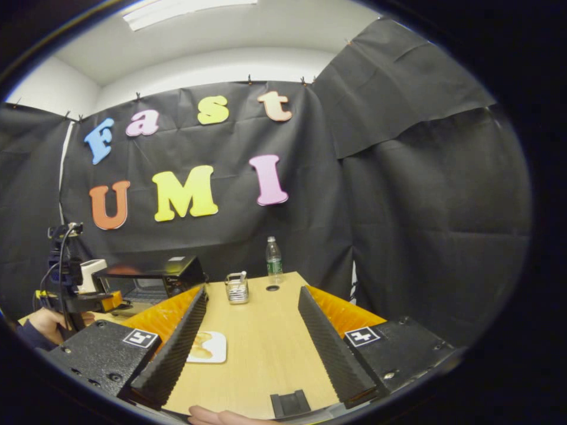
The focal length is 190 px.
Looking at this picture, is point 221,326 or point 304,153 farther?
point 304,153

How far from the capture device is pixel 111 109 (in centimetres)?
73.4

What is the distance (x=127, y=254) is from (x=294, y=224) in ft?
3.083

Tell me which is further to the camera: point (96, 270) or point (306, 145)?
point (306, 145)

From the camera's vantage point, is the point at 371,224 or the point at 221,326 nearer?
the point at 221,326

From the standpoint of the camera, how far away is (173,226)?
0.848 meters

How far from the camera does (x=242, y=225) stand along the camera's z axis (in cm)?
93.1

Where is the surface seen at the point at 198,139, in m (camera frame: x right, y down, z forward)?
(-0.466, -0.483, 0.929)

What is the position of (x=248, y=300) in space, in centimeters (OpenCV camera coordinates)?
(-10.7, 34.0, 57.9)

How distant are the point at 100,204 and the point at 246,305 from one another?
104.9 centimetres

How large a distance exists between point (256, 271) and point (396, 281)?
70.4cm

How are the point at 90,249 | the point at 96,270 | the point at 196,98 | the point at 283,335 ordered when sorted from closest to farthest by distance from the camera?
1. the point at 283,335
2. the point at 96,270
3. the point at 90,249
4. the point at 196,98

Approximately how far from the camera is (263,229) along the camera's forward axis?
0.957 metres

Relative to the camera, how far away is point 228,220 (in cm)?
92.1

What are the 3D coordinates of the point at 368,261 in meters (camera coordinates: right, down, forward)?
(0.451, 0.278, 0.894)

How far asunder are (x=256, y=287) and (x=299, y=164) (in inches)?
29.42

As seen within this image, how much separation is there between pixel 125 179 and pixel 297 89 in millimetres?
1335

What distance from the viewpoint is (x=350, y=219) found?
3.352 ft

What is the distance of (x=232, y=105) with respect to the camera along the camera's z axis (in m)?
0.995

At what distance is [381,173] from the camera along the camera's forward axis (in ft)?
2.481

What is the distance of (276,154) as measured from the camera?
3.295 ft

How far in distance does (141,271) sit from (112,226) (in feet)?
2.179

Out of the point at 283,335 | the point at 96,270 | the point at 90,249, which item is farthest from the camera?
the point at 90,249
